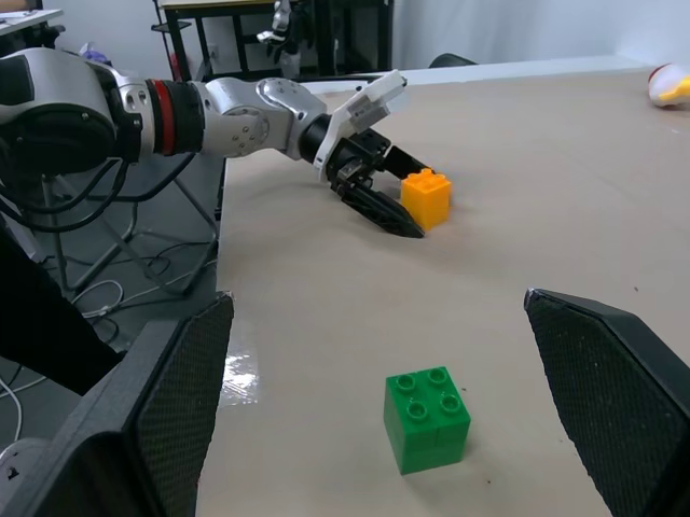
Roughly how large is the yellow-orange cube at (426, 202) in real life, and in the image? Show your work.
Real span ≈ 5.2 cm
Edge pixels: (426, 169), (426, 229)
Apparent span = 229 - 169 = 60 px
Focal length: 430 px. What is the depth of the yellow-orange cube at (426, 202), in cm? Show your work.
Distance = focal length × real span / apparent span = 430 × 5.2 / 60 = 37.3 cm
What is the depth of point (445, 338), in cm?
26.7
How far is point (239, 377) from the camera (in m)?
0.248
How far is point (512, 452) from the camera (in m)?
0.207
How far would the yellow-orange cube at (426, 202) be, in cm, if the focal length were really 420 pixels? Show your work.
Distance = focal length × real span / apparent span = 420 × 5.2 / 60 = 36.4 cm
